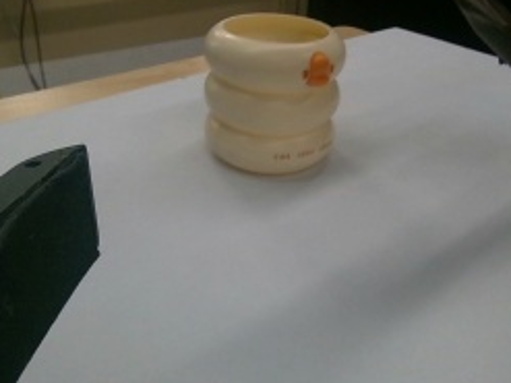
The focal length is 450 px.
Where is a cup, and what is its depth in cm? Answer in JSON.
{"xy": [274, 94], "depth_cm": 30.3}
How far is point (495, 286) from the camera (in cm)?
25.7
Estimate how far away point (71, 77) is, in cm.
180.5
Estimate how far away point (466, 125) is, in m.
0.43
